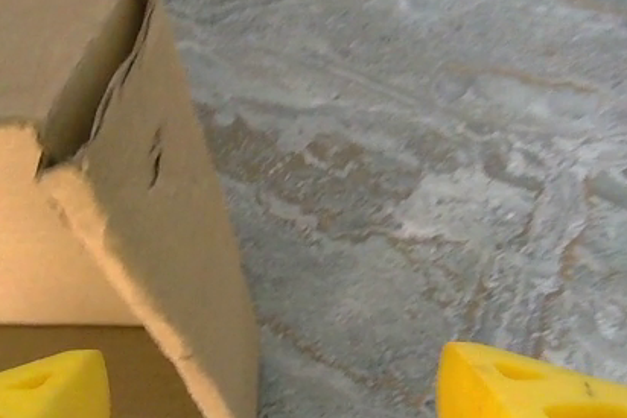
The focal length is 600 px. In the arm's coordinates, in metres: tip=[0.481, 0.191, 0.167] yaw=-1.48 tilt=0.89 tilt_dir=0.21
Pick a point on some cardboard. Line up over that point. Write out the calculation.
Cardboard: at (84, 204)
Where the gripper would land: (328, 406)
Offset right in the picture ~ -0.027 m
Offset up in the picture ~ 0.025 m
Picture right, in the arm's axes = (cos(yaw), sin(yaw)) = (cos(-1.48), sin(-1.48)) = (0.091, -0.996)
Picture up, in the arm's axes = (-sin(yaw), cos(yaw)) = (0.996, 0.091)
Move = offset right * picture right + offset up * picture up = -0.027 * (0.091, -0.996) + 0.025 * (0.996, 0.091) = (0.022, 0.029) m
New position = tip + move = (0.481, 0.191) + (0.022, 0.029) = (0.503, 0.220) m
Distance to move = sqrt(0.022**2 + 0.029**2) = 0.036 m
Already lined up (within 0.02 m)? 0.036 >= 0.02, so no
